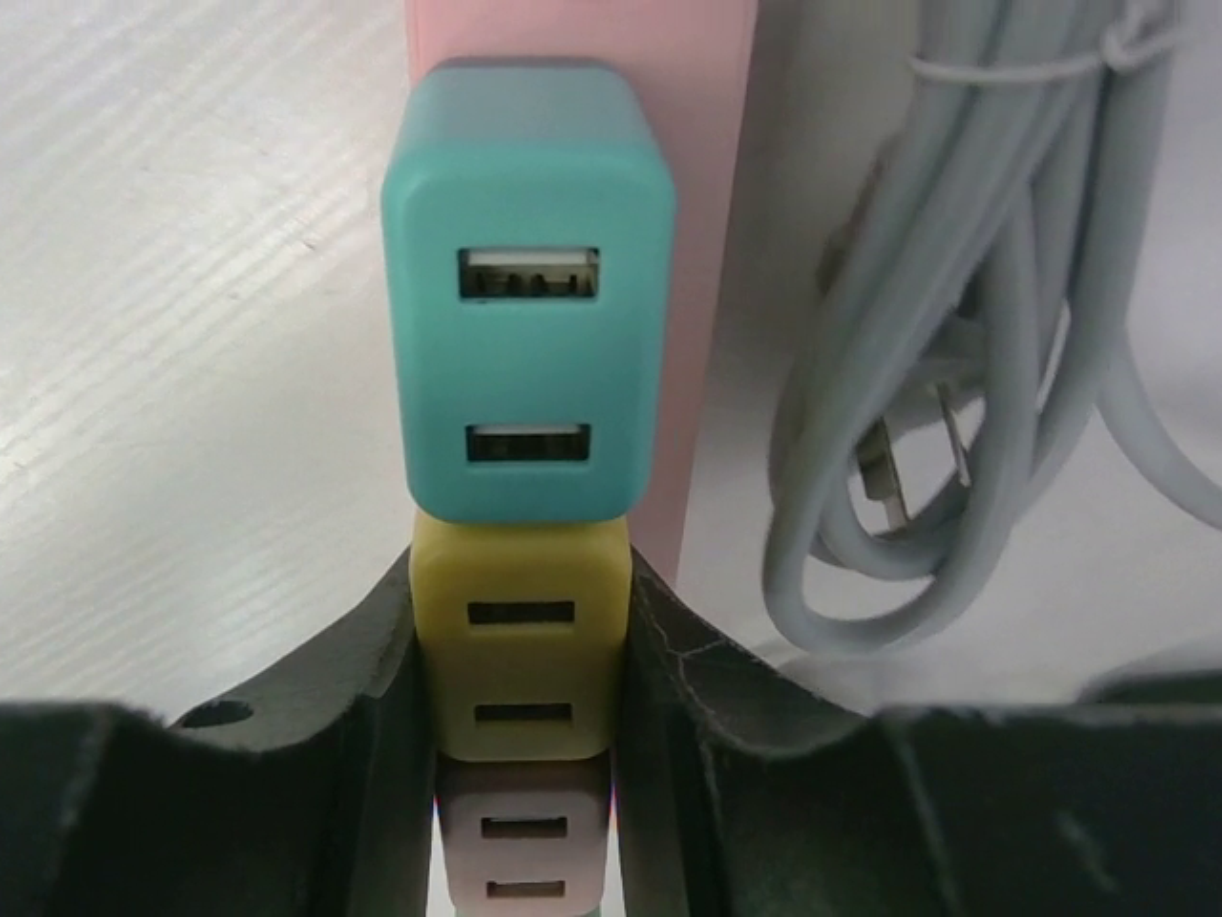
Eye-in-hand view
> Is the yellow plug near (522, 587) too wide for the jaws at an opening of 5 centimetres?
nope
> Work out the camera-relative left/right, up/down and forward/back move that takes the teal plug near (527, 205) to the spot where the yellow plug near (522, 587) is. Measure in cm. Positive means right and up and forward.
[-0.1, -3.7, 2.4]
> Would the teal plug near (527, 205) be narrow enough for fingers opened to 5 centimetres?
yep
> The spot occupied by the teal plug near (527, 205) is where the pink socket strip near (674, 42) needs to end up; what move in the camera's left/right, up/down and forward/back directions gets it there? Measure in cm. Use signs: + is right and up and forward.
[-1.7, -2.5, -2.1]
